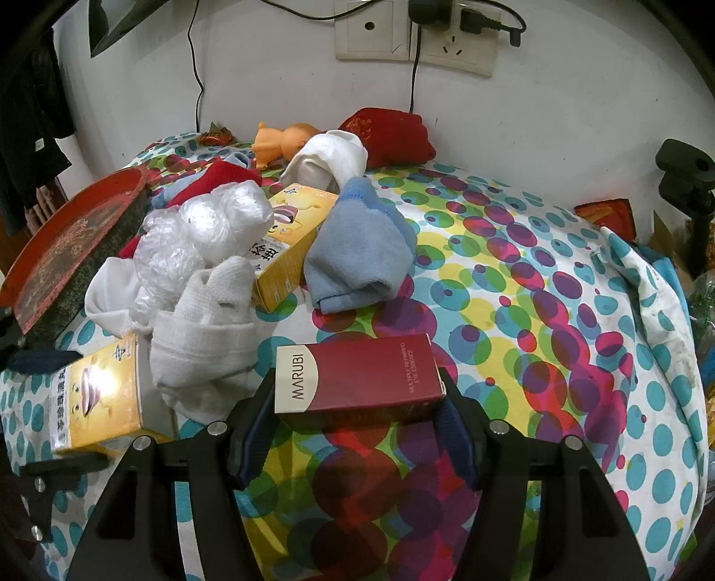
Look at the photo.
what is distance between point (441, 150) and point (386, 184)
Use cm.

Around 9.4 cm

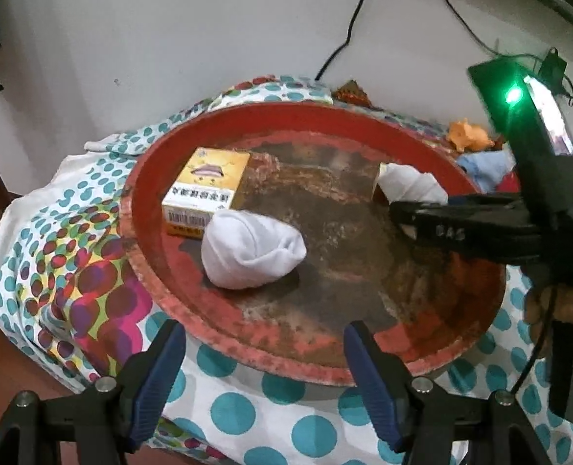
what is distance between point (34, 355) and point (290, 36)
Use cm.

Around 68.1 cm

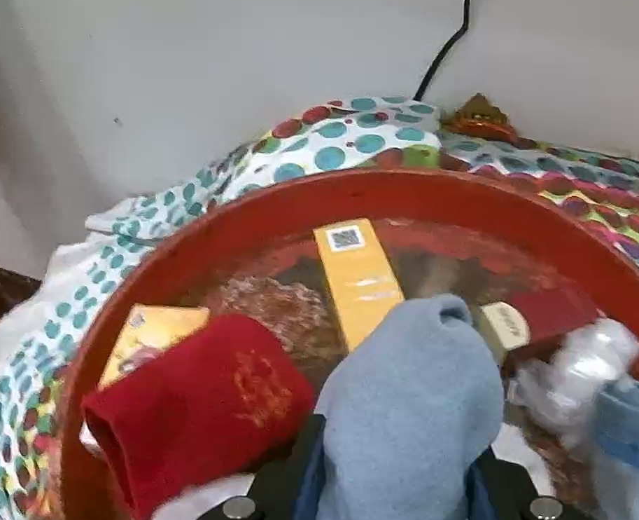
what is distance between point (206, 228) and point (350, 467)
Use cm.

Around 20.5 cm

